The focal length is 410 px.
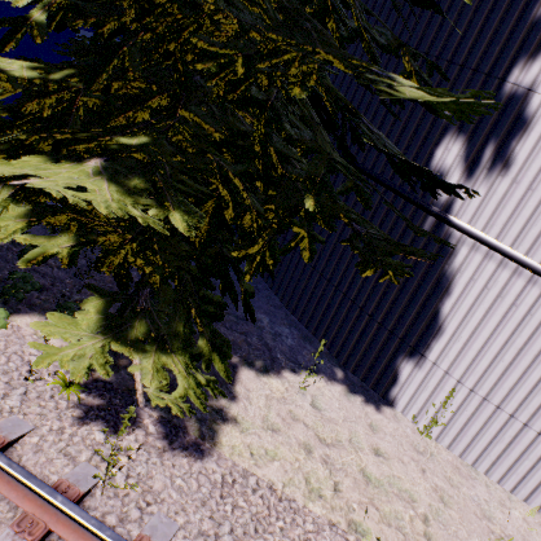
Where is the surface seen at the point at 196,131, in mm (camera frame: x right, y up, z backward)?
(-884, 1708, -5036)

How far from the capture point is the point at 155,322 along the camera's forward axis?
178 inches

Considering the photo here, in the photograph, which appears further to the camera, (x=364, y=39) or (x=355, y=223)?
(x=355, y=223)

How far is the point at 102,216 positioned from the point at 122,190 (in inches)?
59.3

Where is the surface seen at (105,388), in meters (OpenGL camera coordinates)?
(-1.73, -1.24, -4.74)

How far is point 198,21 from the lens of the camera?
3.97 meters

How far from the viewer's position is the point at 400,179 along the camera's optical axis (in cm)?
555

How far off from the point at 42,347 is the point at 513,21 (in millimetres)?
5902

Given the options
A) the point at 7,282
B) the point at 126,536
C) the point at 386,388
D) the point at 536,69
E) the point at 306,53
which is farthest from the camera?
the point at 386,388

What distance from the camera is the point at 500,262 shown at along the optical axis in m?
4.85

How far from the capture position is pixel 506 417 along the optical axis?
5.22 metres

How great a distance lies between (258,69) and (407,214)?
114 inches

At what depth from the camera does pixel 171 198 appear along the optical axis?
4.00m

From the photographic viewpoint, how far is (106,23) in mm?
4653

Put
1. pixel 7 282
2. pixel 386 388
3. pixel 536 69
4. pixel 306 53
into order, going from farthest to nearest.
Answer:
pixel 386 388
pixel 7 282
pixel 536 69
pixel 306 53

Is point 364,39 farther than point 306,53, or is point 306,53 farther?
point 364,39

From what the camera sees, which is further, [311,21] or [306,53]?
[311,21]

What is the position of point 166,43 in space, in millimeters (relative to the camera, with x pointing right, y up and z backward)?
(-1027, 2284, -4104)

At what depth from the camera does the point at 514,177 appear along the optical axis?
458 cm

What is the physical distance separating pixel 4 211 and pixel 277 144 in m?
3.38

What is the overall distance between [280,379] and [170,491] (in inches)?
86.0

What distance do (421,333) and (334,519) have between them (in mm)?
2539

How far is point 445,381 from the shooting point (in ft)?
18.2
